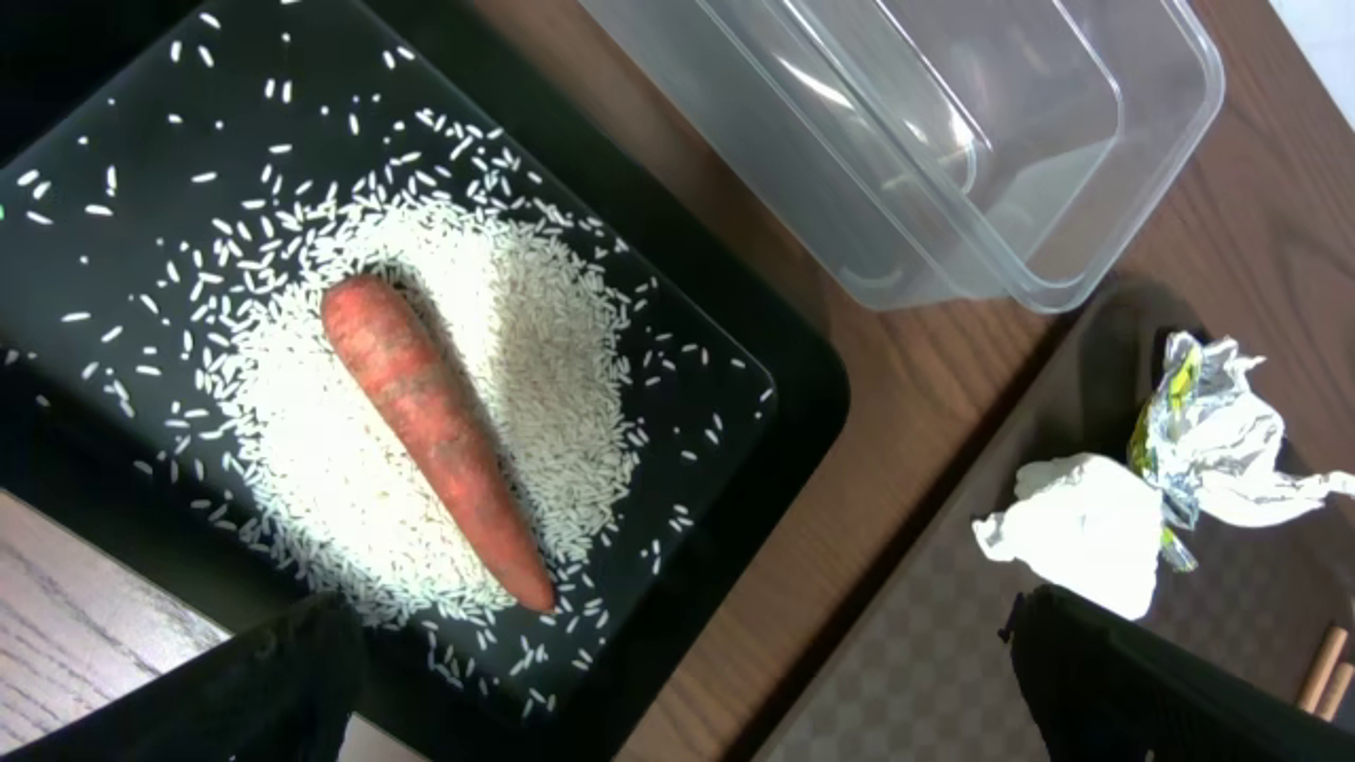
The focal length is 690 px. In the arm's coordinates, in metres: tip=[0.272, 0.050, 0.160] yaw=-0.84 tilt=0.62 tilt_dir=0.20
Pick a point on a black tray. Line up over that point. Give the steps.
Black tray: pixel (73, 447)
Where the gripper would land: (523, 502)
Error right in the picture ~ -0.136 m
Error up in the picture ~ 0.019 m
Picture right, in the arm's axes = (cos(yaw), sin(yaw)) = (cos(-0.84), sin(-0.84)) = (0.667, -0.745)
Picture up, in the arm's axes = (-sin(yaw), cos(yaw)) = (0.745, 0.667)
Move = error right * picture right + error up * picture up = -0.136 * (0.667, -0.745) + 0.019 * (0.745, 0.667) = (-0.077, 0.114) m
New position = tip + move = (0.272, 0.050) + (-0.077, 0.114) = (0.195, 0.164) m
Distance to move = sqrt((-0.077)**2 + 0.114**2) = 0.138 m
Already lined up (within 0.02 m)? 0.138 >= 0.02, so no
